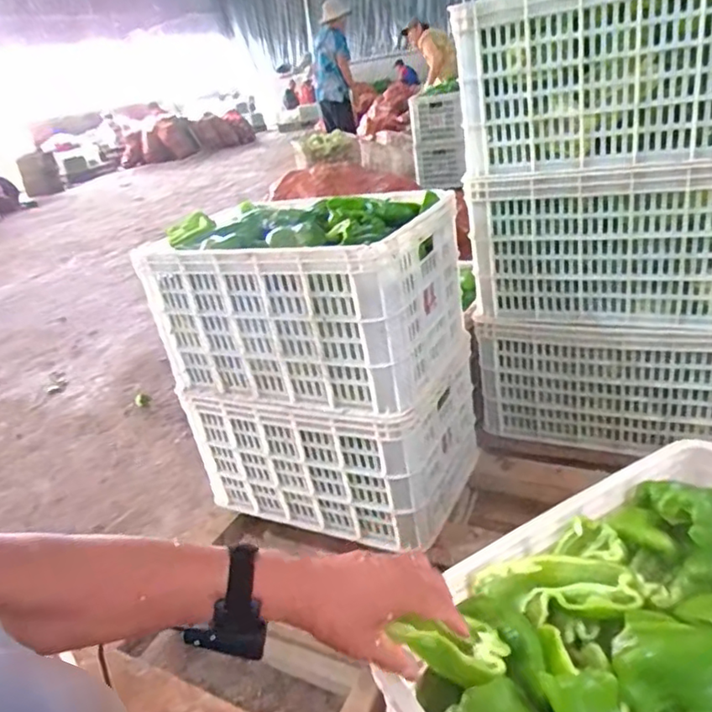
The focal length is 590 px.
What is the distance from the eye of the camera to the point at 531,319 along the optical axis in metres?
1.181

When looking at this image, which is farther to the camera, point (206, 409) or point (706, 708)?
point (206, 409)

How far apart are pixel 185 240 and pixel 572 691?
948mm

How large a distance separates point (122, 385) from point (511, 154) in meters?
1.782

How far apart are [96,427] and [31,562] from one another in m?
1.827

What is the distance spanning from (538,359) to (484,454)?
0.256 meters

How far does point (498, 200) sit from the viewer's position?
110.4cm

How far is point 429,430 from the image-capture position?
40.93 inches

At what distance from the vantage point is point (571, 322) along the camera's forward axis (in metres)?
1.142

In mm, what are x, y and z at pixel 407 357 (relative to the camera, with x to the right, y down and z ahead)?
(82, 2, 943)

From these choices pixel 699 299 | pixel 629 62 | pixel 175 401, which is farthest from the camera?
pixel 175 401

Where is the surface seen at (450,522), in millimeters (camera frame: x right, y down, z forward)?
(185, 327, 1159)

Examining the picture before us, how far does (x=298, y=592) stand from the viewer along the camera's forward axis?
0.501 metres

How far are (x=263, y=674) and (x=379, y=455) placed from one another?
458 mm

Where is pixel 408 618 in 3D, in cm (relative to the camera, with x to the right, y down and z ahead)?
(4.8, 24.1, 54.2)

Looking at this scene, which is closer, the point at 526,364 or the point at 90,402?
the point at 526,364

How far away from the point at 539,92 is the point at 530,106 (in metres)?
0.026

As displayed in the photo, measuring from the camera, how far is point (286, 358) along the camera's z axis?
39.30 inches

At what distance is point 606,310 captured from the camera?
110.2cm

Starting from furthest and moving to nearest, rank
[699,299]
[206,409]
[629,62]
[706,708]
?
[206,409]
[699,299]
[629,62]
[706,708]

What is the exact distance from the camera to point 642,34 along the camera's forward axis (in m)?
0.872

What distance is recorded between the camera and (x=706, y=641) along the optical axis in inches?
19.00

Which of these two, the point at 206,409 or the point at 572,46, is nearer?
the point at 572,46
